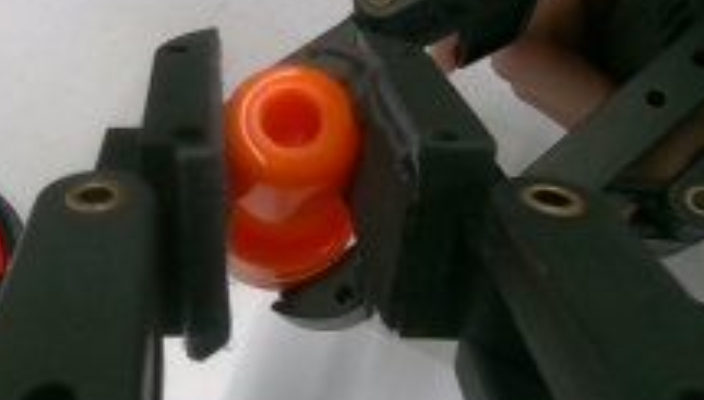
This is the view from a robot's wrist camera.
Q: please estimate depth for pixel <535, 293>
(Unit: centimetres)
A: 6.7 cm.
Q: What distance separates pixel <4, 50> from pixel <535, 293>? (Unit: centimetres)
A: It's about 21.6 cm.
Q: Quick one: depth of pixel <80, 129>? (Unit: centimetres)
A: It's 21.7 cm away.
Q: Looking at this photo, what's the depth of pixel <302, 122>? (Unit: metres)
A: Roughly 0.102 m from the viewpoint.
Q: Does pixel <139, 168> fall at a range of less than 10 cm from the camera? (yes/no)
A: Yes.
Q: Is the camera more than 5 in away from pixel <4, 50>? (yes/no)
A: Yes.
